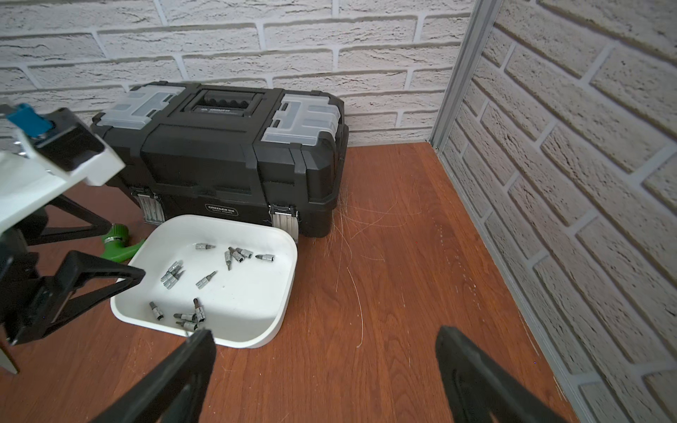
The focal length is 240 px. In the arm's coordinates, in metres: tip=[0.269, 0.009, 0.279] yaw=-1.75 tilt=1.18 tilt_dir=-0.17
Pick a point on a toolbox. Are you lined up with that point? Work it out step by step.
Toolbox: pixel (233, 153)
Spot straight below the gripper: (330, 401)
Gap right in the picture ≈ -0.135 m
Gap up in the picture ≈ 0.246 m
Picture right, in the arm's axes = (cos(yaw), sin(yaw)) = (cos(-1.75), sin(-1.75)) = (-0.178, -0.984)
Picture up, in the arm's axes = (-sin(yaw), cos(yaw)) = (0.984, -0.178)
Move = gap right × picture right + gap up × picture up = -0.135 × (-0.178, -0.984) + 0.246 × (0.984, -0.178) = (0.266, 0.089) m
Goal = tip + move = (0.269, 0.009) + (0.266, 0.089) = (0.535, 0.098) m
Length of the move = √(0.266² + 0.089²) = 0.280 m
Lined up (within 0.02 m)? 0.280 ≥ 0.02, so no
